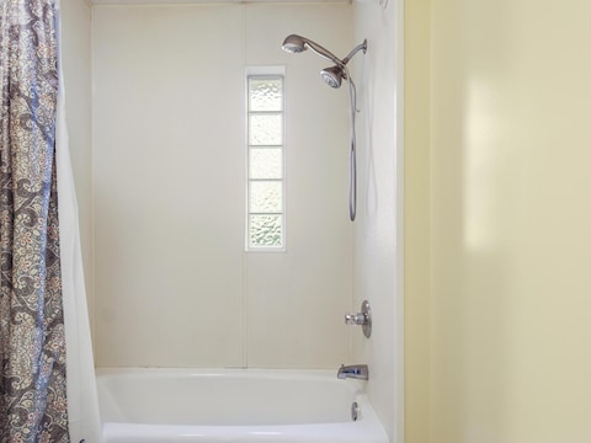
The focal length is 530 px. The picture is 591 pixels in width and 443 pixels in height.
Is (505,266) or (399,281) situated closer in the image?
(505,266)

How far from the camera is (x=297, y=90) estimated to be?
103 inches

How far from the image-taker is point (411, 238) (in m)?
1.61

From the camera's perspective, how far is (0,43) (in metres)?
1.48

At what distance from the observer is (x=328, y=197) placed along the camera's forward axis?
8.58 feet

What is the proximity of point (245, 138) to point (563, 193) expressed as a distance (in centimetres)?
192

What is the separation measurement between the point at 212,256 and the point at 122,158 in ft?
2.17

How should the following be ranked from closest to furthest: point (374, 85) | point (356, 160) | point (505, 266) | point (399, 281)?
1. point (505, 266)
2. point (399, 281)
3. point (374, 85)
4. point (356, 160)

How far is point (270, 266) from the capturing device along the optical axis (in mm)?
2616

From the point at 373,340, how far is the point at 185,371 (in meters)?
1.07

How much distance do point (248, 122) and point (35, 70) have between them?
1.26m

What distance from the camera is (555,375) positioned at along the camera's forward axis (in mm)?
875

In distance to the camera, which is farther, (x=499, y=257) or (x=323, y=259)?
(x=323, y=259)

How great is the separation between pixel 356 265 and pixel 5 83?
5.33 ft

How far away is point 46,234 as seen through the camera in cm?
149

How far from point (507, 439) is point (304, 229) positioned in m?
1.64

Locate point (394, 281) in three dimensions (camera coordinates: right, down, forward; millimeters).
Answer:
(300, 181, 1622)

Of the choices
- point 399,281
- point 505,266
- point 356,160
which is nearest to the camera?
point 505,266

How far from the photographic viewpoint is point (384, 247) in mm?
1774

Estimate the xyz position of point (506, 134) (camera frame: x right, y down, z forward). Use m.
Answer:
(0.42, -0.17, 1.06)

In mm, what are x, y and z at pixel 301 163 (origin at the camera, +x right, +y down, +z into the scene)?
(26, -288, 2614)

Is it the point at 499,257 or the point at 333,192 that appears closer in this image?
the point at 499,257

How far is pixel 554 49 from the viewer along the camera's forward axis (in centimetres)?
87
